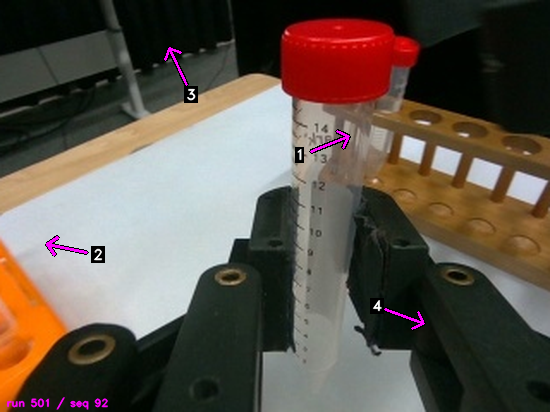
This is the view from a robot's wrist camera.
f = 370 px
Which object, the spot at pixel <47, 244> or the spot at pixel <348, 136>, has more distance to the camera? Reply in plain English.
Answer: Measured from the camera, the farther of the spot at pixel <47, 244> and the spot at pixel <348, 136> is the spot at pixel <47, 244>.
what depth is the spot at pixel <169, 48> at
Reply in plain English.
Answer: From where the picture was taken, the spot at pixel <169, 48> is about 220.4 centimeters away.
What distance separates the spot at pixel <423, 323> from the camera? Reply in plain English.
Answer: The z-distance from the camera to the spot at pixel <423, 323> is 6.9 centimeters.
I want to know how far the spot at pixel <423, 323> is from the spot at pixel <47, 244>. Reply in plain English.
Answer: Measured point to point, the spot at pixel <423, 323> and the spot at pixel <47, 244> are 30.5 centimeters apart.
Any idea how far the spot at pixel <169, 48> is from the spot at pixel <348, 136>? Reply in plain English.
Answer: The real-world distance between the spot at pixel <169, 48> and the spot at pixel <348, 136> is approximately 240.8 centimeters.
